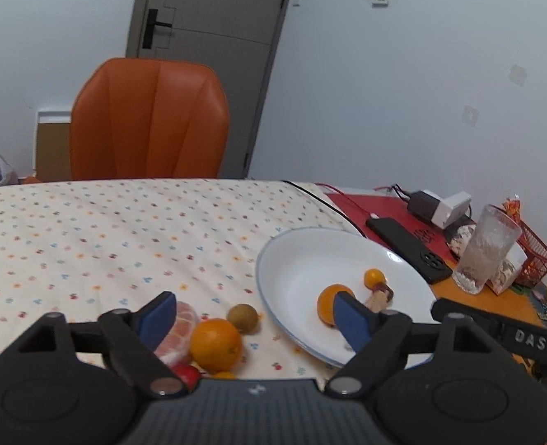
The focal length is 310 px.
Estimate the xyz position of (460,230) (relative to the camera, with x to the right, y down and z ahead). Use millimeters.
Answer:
(353, 14, 501)

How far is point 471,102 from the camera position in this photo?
2.323 ft

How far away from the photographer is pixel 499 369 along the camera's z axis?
0.179ft

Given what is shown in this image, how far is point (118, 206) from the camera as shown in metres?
0.38

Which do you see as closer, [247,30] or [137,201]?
[137,201]

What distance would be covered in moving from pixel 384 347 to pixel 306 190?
46.6cm

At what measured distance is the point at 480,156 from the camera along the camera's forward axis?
71.0 centimetres

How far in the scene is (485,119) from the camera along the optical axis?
678 mm

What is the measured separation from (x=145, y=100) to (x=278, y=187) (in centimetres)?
57.9

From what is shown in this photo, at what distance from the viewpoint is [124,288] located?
266mm

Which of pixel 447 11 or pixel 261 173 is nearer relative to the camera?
pixel 447 11

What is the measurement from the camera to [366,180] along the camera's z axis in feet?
3.77

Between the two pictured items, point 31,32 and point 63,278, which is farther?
point 31,32

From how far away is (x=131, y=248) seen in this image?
316mm

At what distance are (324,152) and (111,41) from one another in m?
1.31

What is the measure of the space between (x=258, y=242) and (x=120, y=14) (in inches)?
64.57

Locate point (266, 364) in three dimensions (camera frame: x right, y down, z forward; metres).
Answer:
(-0.005, 0.120, 0.241)
